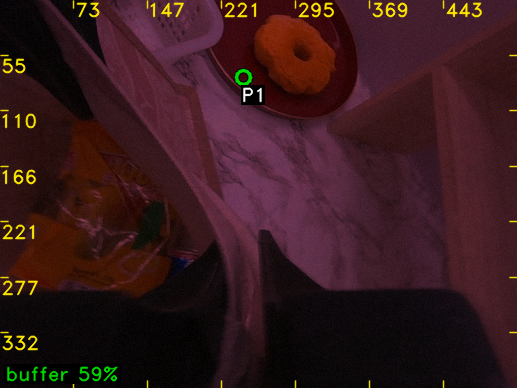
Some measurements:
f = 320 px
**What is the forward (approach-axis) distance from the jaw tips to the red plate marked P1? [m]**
About 0.373 metres

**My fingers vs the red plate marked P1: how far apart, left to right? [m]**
Left by 0.018 metres

